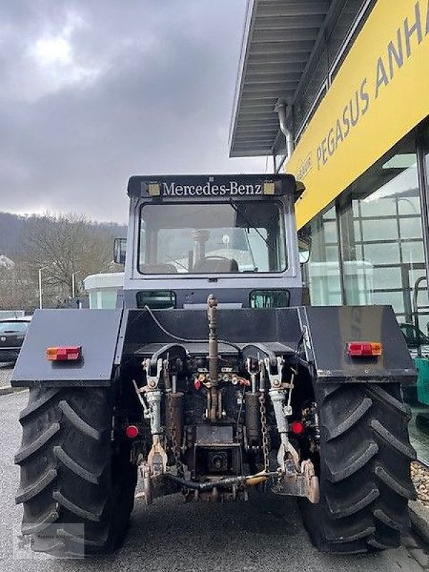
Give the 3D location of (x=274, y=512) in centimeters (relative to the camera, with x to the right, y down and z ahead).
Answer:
(46, 173, 411)

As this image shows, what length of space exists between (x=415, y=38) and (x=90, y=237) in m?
41.0

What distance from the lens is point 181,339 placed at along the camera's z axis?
3.78 meters

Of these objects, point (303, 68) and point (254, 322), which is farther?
point (303, 68)

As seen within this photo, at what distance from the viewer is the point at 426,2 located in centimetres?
359

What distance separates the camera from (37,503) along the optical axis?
120 inches

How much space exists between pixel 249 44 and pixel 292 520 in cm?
687

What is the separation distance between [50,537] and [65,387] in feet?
2.75

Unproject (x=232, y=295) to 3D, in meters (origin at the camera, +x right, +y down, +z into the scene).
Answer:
(0.15, 0.08, 4.56)

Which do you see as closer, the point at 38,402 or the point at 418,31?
the point at 38,402

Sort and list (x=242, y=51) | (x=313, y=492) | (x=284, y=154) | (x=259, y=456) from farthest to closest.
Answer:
(x=284, y=154) → (x=242, y=51) → (x=259, y=456) → (x=313, y=492)

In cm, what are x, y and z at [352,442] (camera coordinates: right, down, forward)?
(77, 88, 300)

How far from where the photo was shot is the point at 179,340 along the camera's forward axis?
3.78 metres

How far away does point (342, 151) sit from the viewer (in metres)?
6.07

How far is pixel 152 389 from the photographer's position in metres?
3.05

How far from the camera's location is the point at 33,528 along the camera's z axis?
9.97ft

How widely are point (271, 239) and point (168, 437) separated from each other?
224cm

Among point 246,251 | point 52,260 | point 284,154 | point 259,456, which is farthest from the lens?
point 52,260

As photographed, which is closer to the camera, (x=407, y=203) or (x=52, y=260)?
(x=407, y=203)

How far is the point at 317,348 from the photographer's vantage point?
10.2ft

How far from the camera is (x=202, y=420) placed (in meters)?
3.37

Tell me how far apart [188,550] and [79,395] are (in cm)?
128

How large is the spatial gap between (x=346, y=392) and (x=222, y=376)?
29.7 inches
